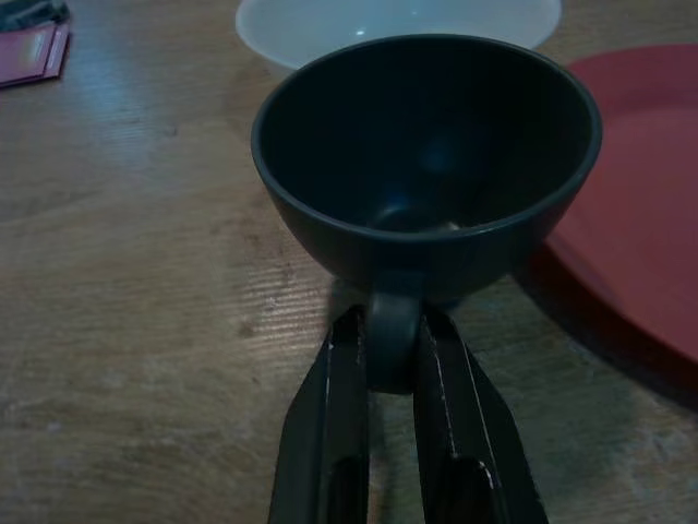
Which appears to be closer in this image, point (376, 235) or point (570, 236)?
point (376, 235)

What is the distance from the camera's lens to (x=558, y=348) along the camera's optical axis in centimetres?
14.7

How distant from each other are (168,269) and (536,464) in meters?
0.148

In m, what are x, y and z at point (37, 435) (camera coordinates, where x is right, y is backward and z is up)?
(-0.100, -0.143, -0.056)

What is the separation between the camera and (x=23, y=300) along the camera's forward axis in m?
0.175

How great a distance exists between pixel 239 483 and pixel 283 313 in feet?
0.187

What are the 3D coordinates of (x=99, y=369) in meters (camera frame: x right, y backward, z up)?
(-0.087, -0.155, -0.038)

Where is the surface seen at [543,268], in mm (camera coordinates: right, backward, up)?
(72, -164, -3)

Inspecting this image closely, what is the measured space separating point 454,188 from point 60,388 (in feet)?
0.514

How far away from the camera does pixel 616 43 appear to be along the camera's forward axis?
25.2 cm

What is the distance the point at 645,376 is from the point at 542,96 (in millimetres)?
93

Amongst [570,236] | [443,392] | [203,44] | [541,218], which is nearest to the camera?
[443,392]

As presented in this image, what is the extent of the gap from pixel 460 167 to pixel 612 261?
6.2 cm

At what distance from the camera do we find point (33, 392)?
151 millimetres

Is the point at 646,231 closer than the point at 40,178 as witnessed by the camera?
Yes

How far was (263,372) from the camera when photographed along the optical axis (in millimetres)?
150

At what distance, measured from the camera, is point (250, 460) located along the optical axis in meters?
0.134

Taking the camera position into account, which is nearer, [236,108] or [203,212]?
[203,212]

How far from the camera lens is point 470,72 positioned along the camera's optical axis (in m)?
0.148

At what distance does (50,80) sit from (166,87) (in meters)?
0.084

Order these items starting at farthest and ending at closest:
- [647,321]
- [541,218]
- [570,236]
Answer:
[570,236], [647,321], [541,218]

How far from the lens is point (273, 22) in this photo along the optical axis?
0.229 metres

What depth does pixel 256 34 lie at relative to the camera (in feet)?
0.705
